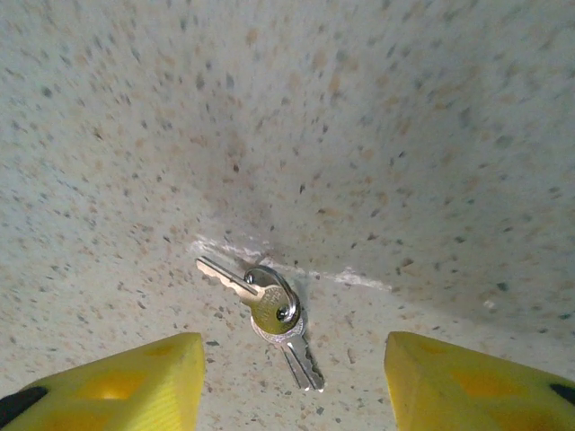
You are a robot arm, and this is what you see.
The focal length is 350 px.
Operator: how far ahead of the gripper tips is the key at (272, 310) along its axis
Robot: Still 23 millimeters.
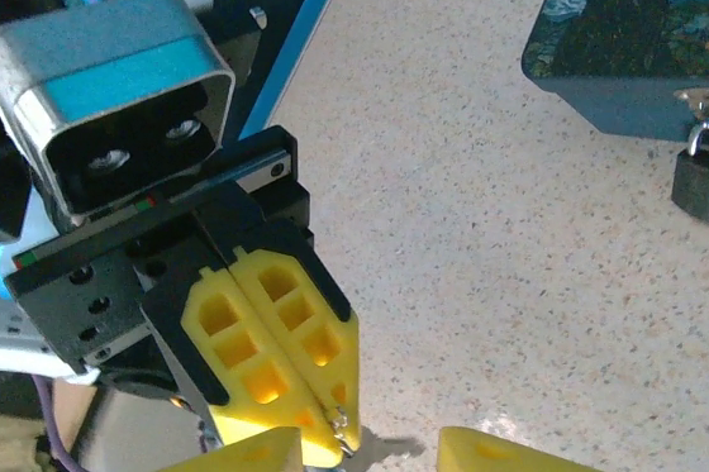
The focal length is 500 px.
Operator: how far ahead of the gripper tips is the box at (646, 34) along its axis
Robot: Still 148 millimeters.
